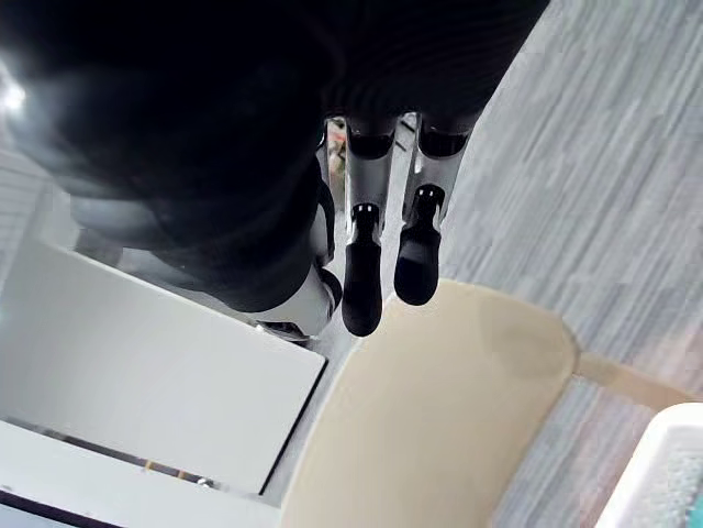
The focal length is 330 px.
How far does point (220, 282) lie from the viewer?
77 millimetres

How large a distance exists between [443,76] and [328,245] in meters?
0.063

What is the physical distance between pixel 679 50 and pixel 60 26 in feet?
5.300

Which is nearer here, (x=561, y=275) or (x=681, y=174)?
(x=681, y=174)

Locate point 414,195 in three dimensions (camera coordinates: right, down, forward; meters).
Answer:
(0.030, -0.034, 0.137)

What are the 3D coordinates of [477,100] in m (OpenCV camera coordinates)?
(0.031, -0.041, 0.076)

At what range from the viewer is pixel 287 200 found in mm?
64

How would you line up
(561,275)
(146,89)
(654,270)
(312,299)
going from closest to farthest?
(146,89)
(312,299)
(654,270)
(561,275)

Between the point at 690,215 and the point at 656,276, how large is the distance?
0.170m

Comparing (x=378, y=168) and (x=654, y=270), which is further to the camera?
(x=654, y=270)

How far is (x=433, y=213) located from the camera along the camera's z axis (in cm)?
13.5

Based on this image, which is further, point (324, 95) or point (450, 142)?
point (450, 142)

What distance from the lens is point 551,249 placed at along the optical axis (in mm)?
1178

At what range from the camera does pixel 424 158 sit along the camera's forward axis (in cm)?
12.3

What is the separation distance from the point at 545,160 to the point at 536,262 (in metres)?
0.507

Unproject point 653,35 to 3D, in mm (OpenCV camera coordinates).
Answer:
(1099, -855, 1126)

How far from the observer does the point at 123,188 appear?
0.156ft

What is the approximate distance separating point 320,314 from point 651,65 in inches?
63.04

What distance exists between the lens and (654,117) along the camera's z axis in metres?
1.001

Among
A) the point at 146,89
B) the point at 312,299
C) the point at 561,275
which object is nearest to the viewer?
the point at 146,89

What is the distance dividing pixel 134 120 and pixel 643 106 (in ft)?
4.999

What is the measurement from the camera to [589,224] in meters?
1.071

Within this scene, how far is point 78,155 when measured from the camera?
4.2 cm
